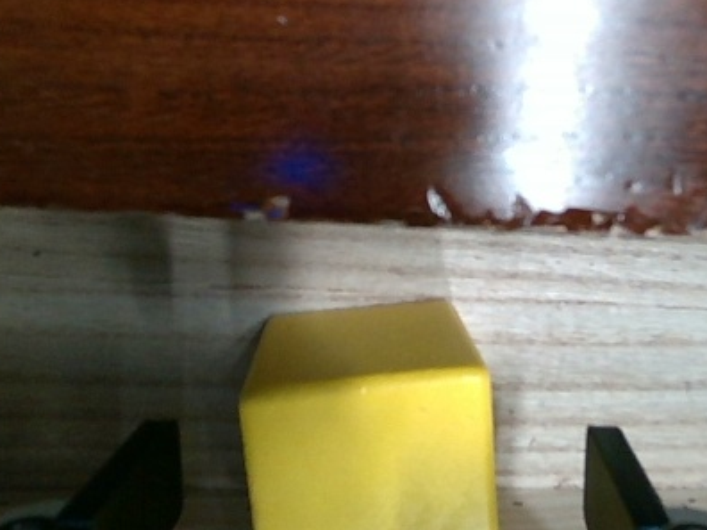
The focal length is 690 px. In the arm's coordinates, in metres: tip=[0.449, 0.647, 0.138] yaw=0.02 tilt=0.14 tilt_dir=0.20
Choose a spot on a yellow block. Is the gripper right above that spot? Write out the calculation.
Yellow block: pixel (372, 454)
Spot straight below the gripper: (389, 443)
Gap right in the image: about -0.005 m
Gap up in the image: about 0.011 m
Image right, in the arm's axes = (cos(yaw), sin(yaw)) = (cos(0.02), sin(0.02)) = (1.000, 0.020)
Image up, in the arm's axes = (-sin(yaw), cos(yaw)) = (-0.020, 1.000)
Move = gap right * image right + gap up * image up = -0.005 * (1.000, 0.020) + 0.011 * (-0.020, 1.000) = (-0.005, 0.011) m
New position = tip + move = (0.449, 0.647) + (-0.005, 0.011) = (0.444, 0.658) m
Length of the move = sqrt((-0.005)^2 + 0.011^2) = 0.012 m
Lined up (within 0.02 m)? 0.012 < 0.02, so yes
